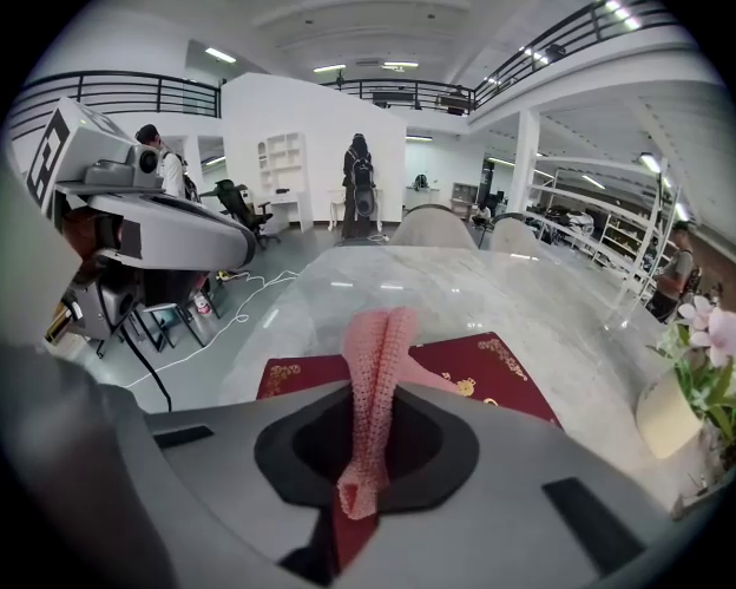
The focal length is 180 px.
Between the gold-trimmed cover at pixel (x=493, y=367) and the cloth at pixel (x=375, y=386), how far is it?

11 cm

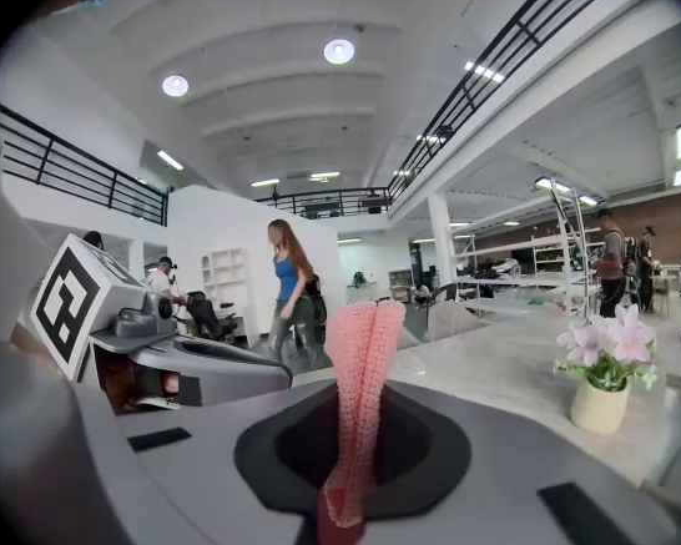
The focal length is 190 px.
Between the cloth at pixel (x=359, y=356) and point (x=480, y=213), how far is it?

611 cm

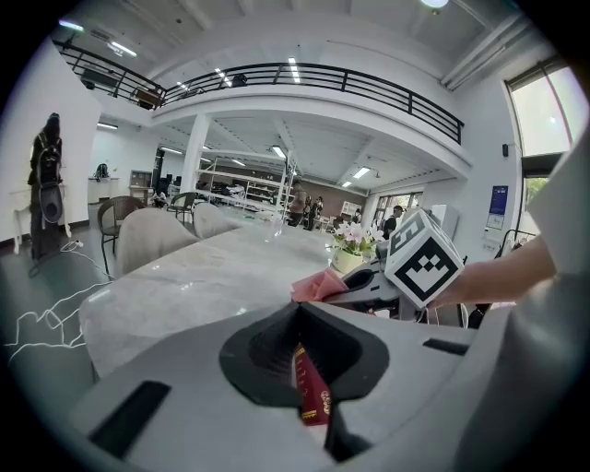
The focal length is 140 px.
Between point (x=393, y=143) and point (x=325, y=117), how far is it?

122 cm

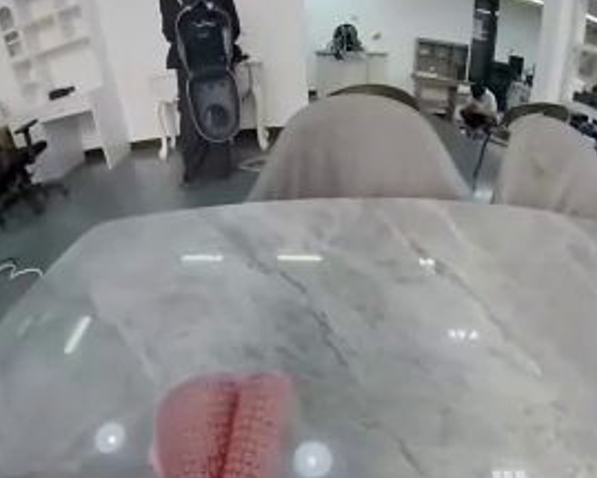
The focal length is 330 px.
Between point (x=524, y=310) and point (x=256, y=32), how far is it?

341 cm

